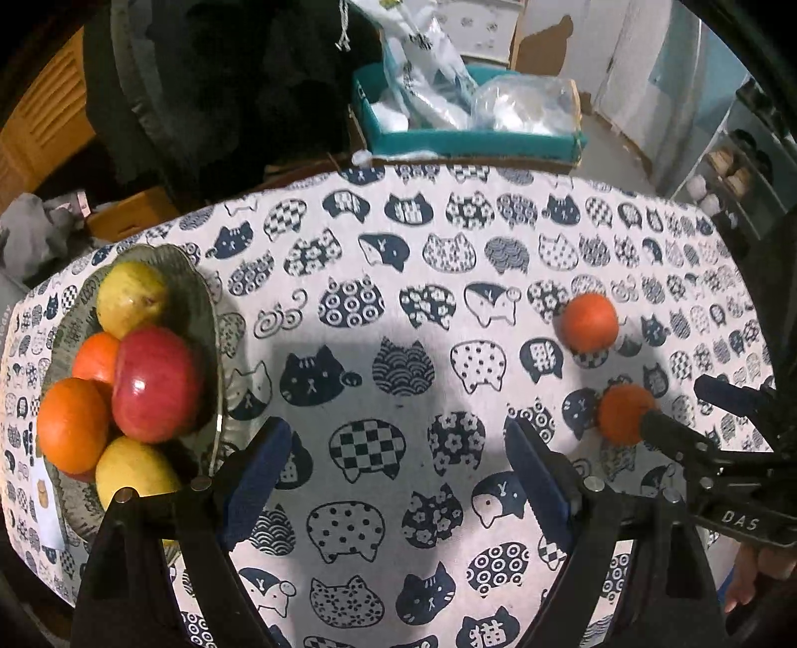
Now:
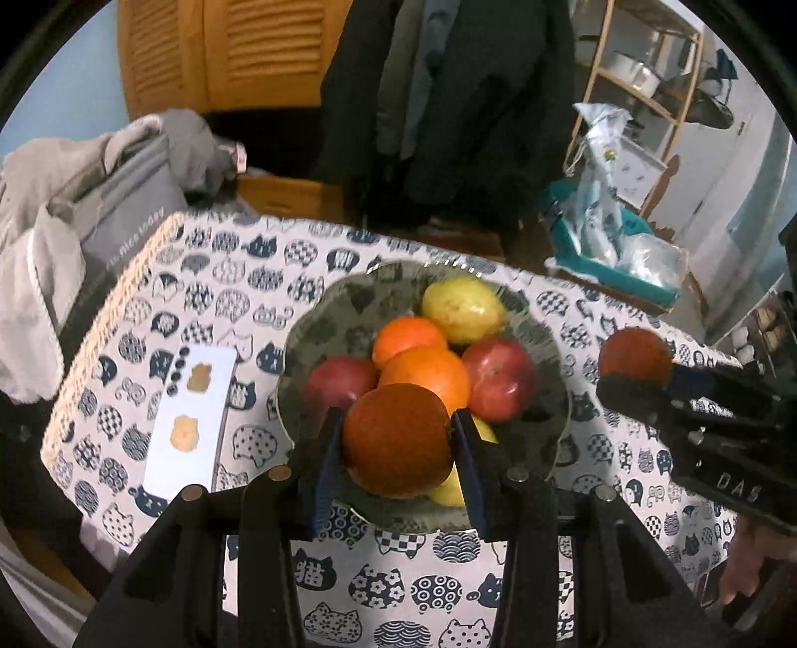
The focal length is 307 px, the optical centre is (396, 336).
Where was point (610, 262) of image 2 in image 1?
[456, 126]
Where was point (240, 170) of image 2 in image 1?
[86, 214]
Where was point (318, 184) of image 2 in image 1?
[142, 193]
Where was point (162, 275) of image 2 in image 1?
[14, 367]
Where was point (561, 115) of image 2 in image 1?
out of view
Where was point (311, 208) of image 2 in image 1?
[149, 217]
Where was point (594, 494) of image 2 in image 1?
on the gripper
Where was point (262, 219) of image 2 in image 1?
[51, 279]
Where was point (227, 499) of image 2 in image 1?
on the gripper
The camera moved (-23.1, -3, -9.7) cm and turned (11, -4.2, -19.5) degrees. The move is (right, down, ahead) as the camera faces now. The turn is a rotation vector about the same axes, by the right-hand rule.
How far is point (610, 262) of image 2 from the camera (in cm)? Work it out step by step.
Same point in image 1: (456, 126)
Lens distortion: too large to triangulate
Estimated depth ≈ 49.0 cm
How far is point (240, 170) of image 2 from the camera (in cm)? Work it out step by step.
Same point in image 1: (86, 214)
Lens distortion: too large to triangulate
Estimated depth ≈ 67.5 cm
